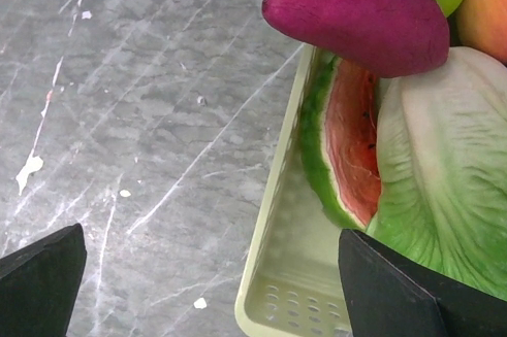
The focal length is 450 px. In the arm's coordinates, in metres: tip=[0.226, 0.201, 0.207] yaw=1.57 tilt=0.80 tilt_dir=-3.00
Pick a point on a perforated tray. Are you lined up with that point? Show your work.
Perforated tray: at (292, 315)
Going straight down, the gripper lands at: (259, 184)
Error right in the picture ≈ 0.027 m
Error up in the picture ≈ -0.080 m
Picture right, in the arm's axes = (cos(yaw), sin(yaw)) = (cos(1.57), sin(1.57)) = (0.001, 1.000)
Picture up, in the arm's axes = (-sin(yaw), cos(yaw)) = (-1.000, 0.001)
Move = error right · picture right + error up · picture up = 0.027 · (0.001, 1.000) + (-0.080) · (-1.000, 0.001) = (0.080, 0.027) m
New position = tip + move = (0.226, 0.201) + (0.080, 0.027) = (0.306, 0.228) m
Distance to move = √(0.080² + 0.027²) = 0.084 m
Lined up (within 0.02 m)? 0.084 ≥ 0.02, so no
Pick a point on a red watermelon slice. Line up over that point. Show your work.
Red watermelon slice: at (338, 112)
Going straight down, the gripper lands at: (259, 184)
Error right in the picture ≈ 0.055 m
Error up in the picture ≈ 0.052 m
Picture right, in the arm's axes = (cos(yaw), sin(yaw)) = (cos(1.57), sin(1.57)) = (0.001, 1.000)
Picture up, in the arm's axes = (-sin(yaw), cos(yaw)) = (-1.000, 0.001)
Move = error right · picture right + error up · picture up = 0.055 · (0.001, 1.000) + 0.052 · (-1.000, 0.001) = (-0.052, 0.055) m
New position = tip + move = (0.226, 0.201) + (-0.052, 0.055) = (0.174, 0.256) m
Distance to move = √((-0.052)² + 0.055²) = 0.076 m
Lined up before moving (within 0.02 m)? 0.076 ≥ 0.02, so no
